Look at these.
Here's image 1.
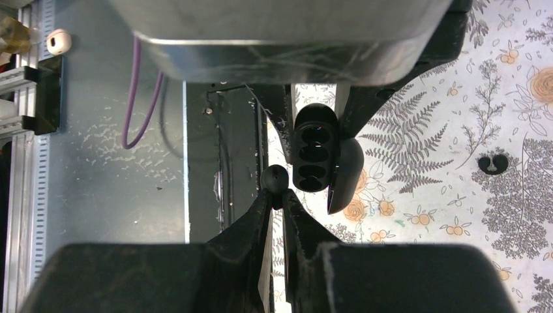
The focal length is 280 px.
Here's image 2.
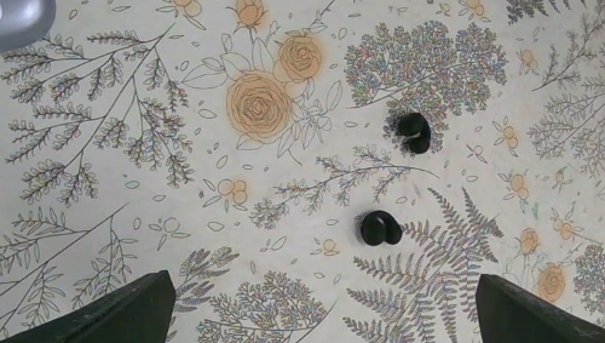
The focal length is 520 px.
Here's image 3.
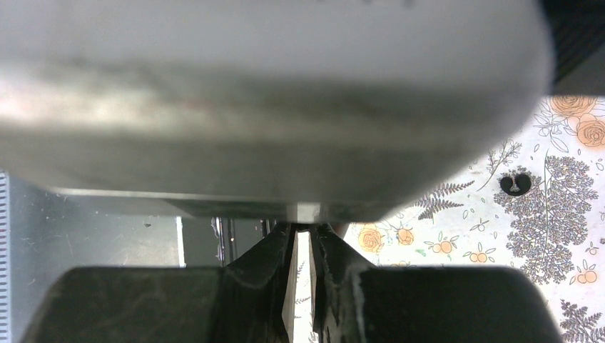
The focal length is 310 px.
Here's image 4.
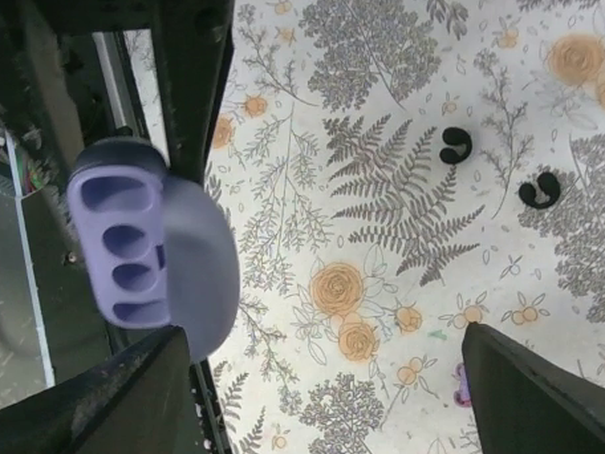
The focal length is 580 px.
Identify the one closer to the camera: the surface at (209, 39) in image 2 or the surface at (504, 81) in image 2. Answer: That's the surface at (209, 39) in image 2.
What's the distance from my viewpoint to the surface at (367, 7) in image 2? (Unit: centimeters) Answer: Approximately 34.3 cm.
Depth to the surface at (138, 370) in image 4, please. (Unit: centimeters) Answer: The camera is 11.2 cm from the surface at (138, 370) in image 4.
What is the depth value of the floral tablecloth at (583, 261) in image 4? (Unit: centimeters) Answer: The floral tablecloth at (583, 261) in image 4 sits about 36.8 cm away.
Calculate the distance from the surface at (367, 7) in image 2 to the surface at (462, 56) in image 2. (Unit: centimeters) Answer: Straight line: 7.8 cm.
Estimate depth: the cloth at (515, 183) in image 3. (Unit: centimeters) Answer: Maybe 32.1 cm.
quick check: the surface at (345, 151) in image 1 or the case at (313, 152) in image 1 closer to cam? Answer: I'd say the surface at (345, 151) in image 1.
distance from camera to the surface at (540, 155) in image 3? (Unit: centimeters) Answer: Its depth is about 31.7 cm.
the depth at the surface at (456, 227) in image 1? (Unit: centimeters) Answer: 32.3 cm or so.
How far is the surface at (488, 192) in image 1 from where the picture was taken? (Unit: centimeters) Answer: Approximately 31.5 cm.
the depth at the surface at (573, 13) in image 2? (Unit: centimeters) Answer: Estimated at 40.9 cm.
